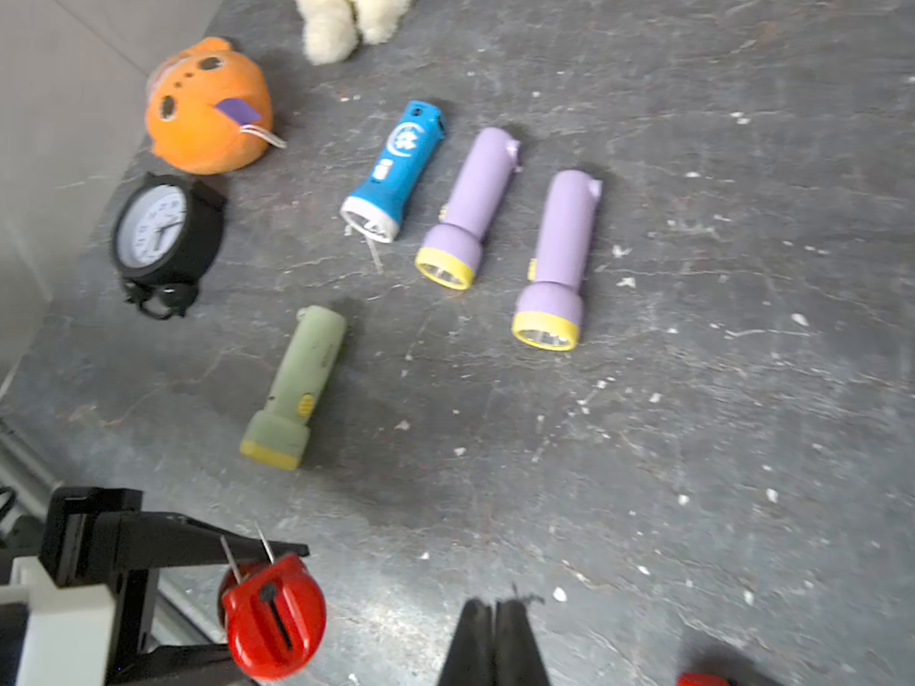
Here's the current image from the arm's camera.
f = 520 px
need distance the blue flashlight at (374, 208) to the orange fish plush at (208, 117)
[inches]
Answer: The 3D distance between the blue flashlight at (374, 208) and the orange fish plush at (208, 117) comes to 7.3 inches.
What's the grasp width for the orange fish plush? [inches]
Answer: The orange fish plush is roughly 4.3 inches across.
